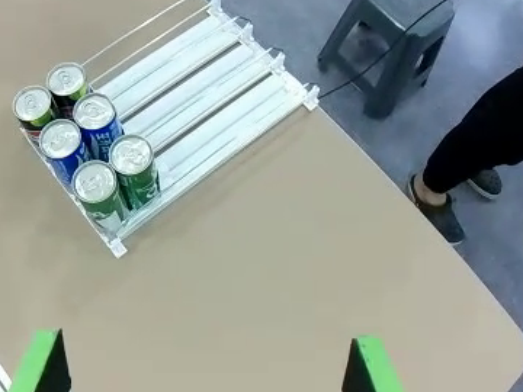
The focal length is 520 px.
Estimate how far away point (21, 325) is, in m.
0.670
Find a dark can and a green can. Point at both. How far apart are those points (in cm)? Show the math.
Dark can: pixel (93, 113), depth ≈ 61.6 cm
Green can: pixel (130, 154), depth ≈ 59.7 cm
Difference across the image ≈ 7.0 cm
Depth difference = 61.6 − 59.7 = 1.9 cm
Straight-line distance = √(difference across the image² + depth difference²) = √(7.0² + 1.9²) = 7.3 cm
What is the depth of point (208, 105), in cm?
77.3
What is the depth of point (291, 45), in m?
1.876
